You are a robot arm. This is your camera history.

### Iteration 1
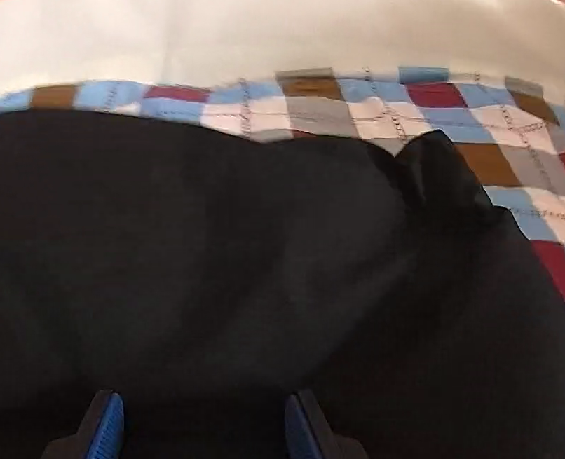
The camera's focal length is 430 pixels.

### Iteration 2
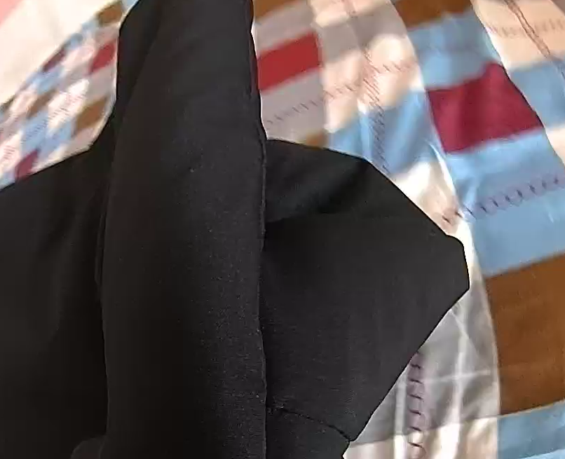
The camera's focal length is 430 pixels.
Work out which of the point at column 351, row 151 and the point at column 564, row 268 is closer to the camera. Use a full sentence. Of the point at column 564, row 268 and the point at column 351, row 151, the one nearer the lens is the point at column 564, row 268.
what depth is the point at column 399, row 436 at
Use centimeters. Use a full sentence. The distance between the lens and the point at column 399, row 436 is 17.9 centimeters.
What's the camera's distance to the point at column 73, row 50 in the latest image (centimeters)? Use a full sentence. The camera is separated from the point at column 73, row 50 in the latest image by 70.9 centimeters.
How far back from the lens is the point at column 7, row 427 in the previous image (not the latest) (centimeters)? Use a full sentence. The distance from the camera to the point at column 7, row 427 in the previous image (not the latest) is 9.5 centimeters.
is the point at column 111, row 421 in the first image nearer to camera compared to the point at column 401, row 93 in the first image yes
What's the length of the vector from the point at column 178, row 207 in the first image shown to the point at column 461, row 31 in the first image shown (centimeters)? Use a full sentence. The straight-line distance between the point at column 178, row 207 in the first image shown and the point at column 461, row 31 in the first image shown is 49.5 centimeters.
